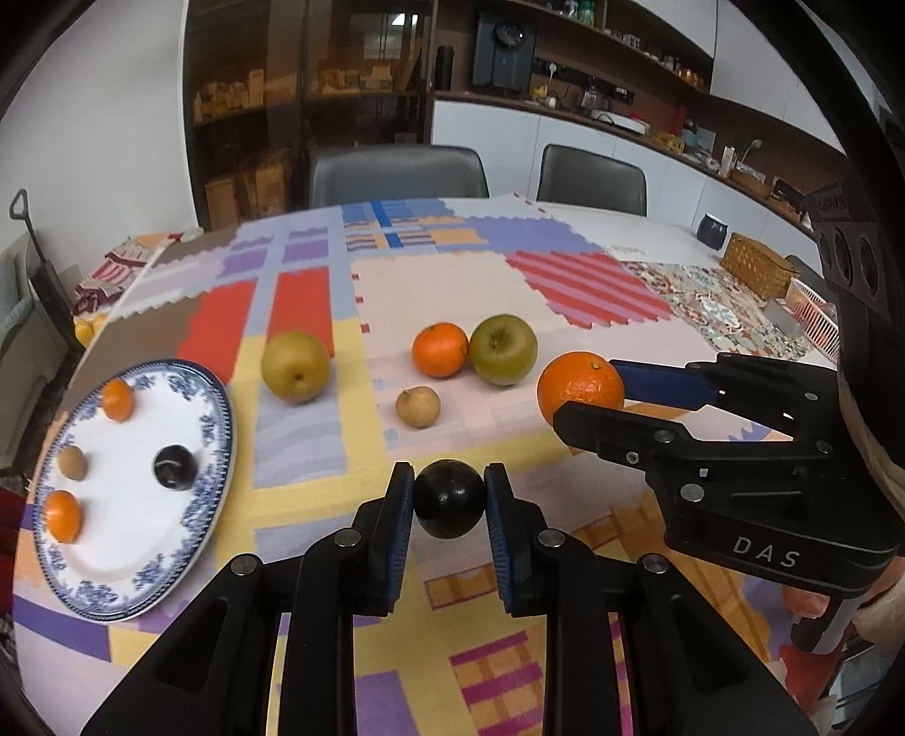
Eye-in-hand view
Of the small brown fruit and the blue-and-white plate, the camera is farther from the small brown fruit.
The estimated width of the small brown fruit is 2.9 cm.
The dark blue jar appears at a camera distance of 69.1 cm.
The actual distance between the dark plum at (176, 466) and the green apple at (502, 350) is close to 22.1 cm.
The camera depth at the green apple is 22.9 cm.
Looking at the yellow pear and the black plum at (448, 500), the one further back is the yellow pear.
